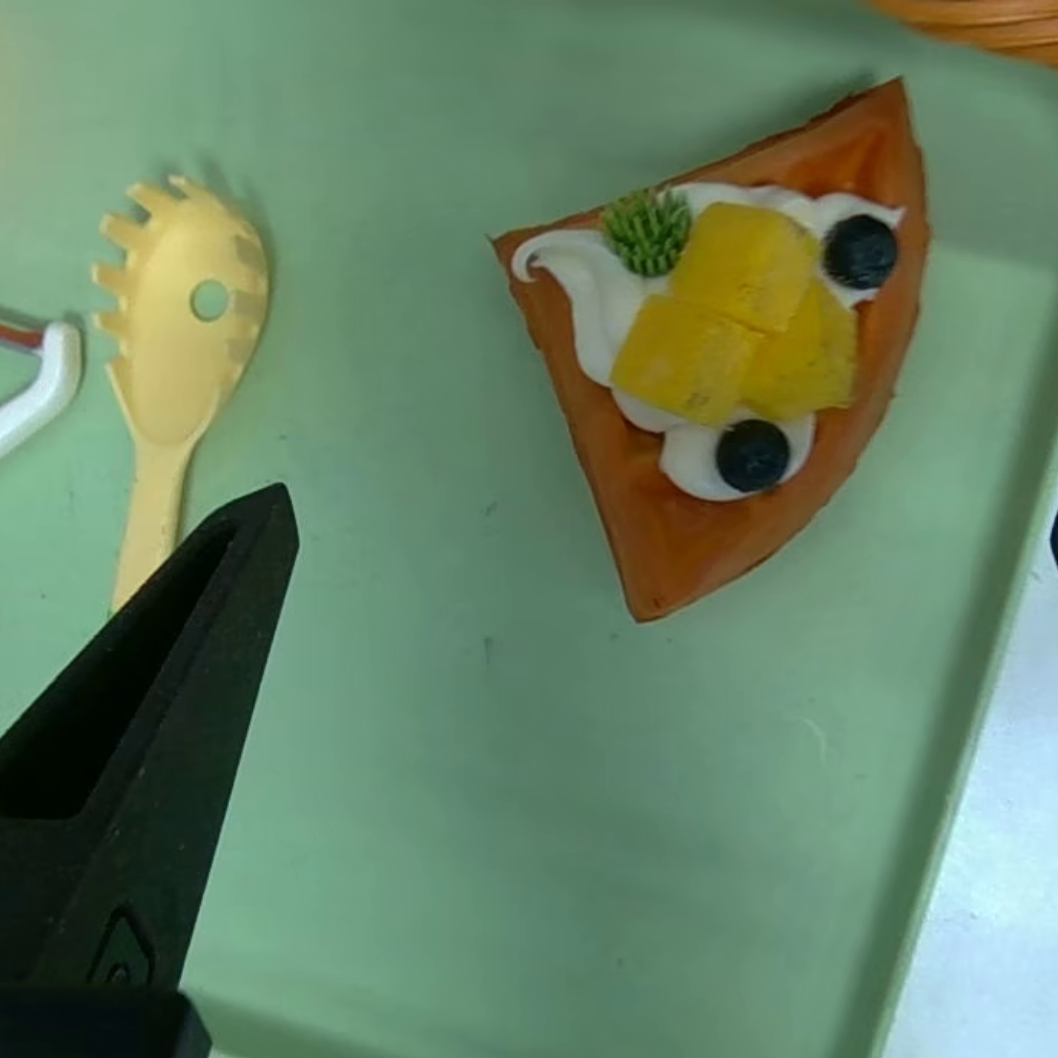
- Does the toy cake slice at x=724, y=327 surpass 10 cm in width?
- nope
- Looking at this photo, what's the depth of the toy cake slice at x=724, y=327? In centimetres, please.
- 16.8 cm
